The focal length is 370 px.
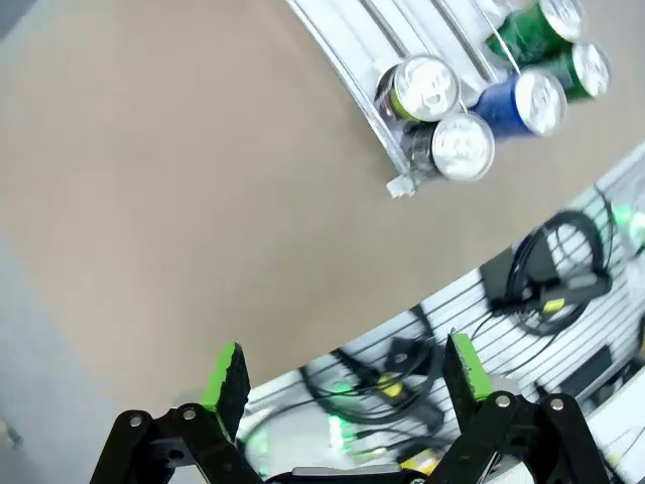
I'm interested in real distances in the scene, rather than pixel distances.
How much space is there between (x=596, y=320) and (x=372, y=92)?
25.00 inches

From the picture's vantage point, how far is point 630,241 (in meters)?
0.529

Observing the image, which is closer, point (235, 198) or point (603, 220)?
point (235, 198)

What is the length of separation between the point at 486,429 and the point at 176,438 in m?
0.086

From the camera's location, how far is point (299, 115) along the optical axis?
369 mm

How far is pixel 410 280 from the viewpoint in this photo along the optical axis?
1.347 feet

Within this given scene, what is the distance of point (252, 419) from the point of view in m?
0.608

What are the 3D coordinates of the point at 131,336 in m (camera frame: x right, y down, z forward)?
(-0.251, 0.119, 0.427)

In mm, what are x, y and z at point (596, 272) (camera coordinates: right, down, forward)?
(506, 49, 539)

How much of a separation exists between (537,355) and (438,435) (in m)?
0.244

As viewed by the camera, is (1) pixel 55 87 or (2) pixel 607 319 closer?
(1) pixel 55 87

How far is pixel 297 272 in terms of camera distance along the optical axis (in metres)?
0.408

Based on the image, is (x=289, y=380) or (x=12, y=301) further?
(x=12, y=301)

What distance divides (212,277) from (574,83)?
421 mm

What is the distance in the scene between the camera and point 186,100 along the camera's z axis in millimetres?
362

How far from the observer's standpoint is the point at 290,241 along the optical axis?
40.0 cm

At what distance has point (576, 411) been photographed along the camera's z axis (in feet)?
0.259
